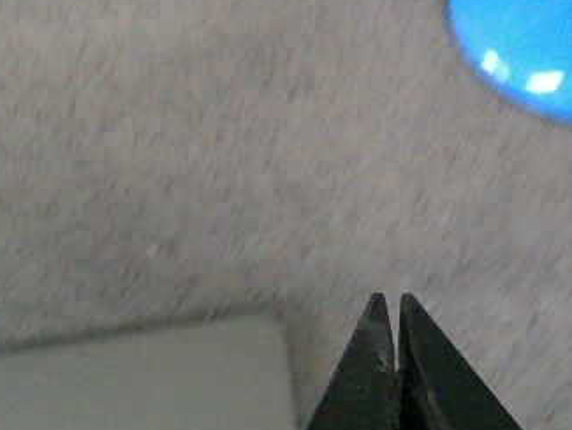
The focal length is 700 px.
Q: Is the camera more than 7 inches away from the surface at <183, 355>?
A: yes
Q: How much extra distance from the camera does the surface at <37, 13> have compared with the surface at <391, 282>? (in inches) Leave out the unit.
A: 3.7
Q: Quick one: the surface at <37, 141> or the surface at <460, 254>, which is farther out from the camera?
A: surface at <37, 141>
